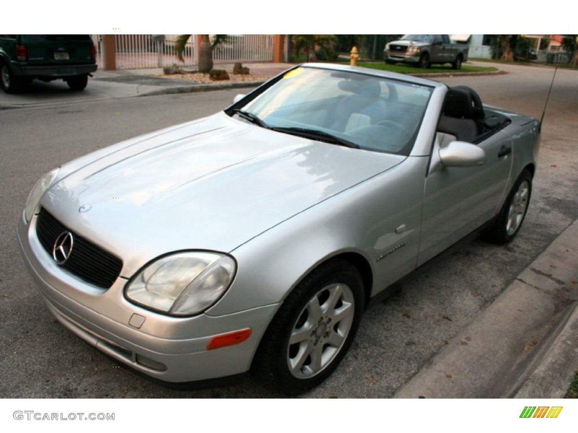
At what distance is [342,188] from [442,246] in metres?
1.13

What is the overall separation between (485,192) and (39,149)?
18.2ft

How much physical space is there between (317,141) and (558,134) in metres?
8.52

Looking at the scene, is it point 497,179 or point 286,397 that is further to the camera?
point 497,179

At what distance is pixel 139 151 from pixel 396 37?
1127 inches

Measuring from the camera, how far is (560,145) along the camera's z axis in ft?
30.1

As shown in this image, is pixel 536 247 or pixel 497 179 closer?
pixel 497 179

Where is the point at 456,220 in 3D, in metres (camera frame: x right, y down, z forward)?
(1.10, 0.02, 3.51)

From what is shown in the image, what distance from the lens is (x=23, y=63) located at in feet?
35.1

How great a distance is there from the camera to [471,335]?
11.0ft

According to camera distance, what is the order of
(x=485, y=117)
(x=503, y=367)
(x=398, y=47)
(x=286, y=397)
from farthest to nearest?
(x=398, y=47)
(x=485, y=117)
(x=503, y=367)
(x=286, y=397)

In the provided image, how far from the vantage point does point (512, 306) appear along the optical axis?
374 cm

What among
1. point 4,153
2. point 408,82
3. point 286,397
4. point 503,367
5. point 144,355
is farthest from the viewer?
point 4,153

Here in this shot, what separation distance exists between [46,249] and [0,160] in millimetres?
4252

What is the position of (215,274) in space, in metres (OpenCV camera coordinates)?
(-0.30, 0.24, 2.17)

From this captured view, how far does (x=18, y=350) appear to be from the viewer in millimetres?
2801

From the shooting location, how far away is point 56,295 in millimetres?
2445

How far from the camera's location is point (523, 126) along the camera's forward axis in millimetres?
4469

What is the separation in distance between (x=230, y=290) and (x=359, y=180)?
101 centimetres

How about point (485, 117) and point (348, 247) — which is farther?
point (485, 117)

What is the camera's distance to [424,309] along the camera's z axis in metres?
3.59

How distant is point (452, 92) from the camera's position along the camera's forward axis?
4.27 meters

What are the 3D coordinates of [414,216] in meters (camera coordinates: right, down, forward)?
(0.72, 0.00, 3.04)
